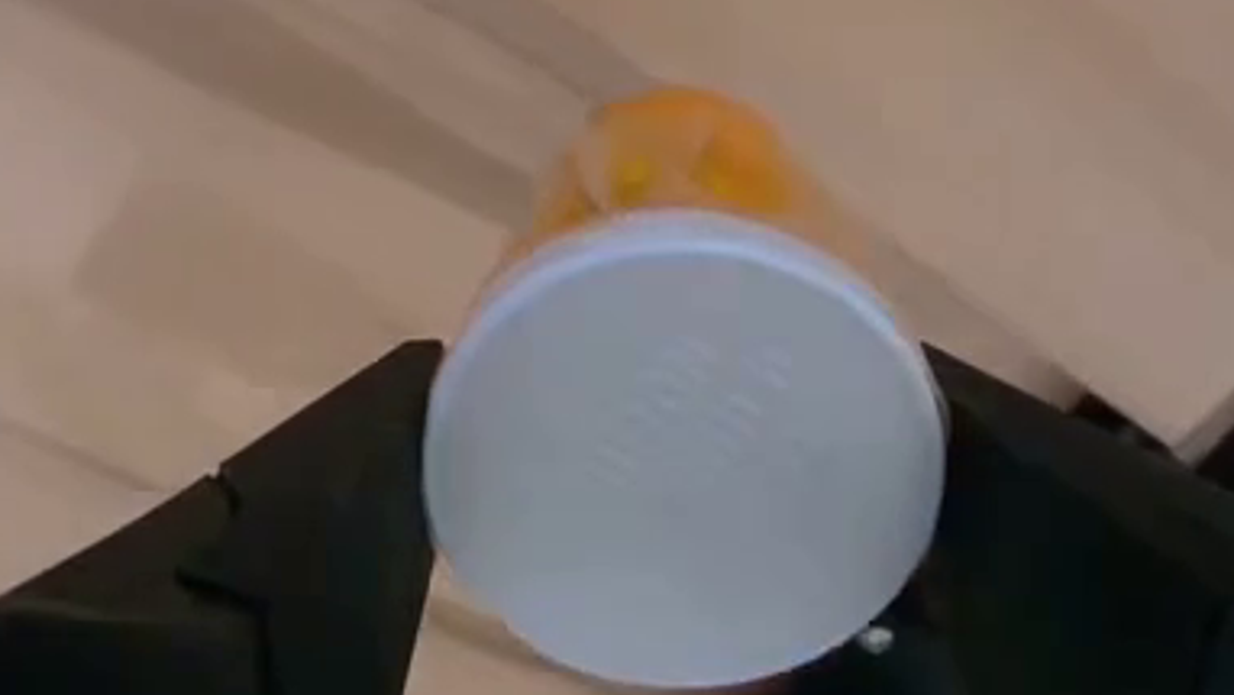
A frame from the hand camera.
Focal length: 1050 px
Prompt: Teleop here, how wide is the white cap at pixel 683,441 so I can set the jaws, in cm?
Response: Around 4 centimetres.

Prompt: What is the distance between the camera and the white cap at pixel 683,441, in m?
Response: Around 0.09 metres.

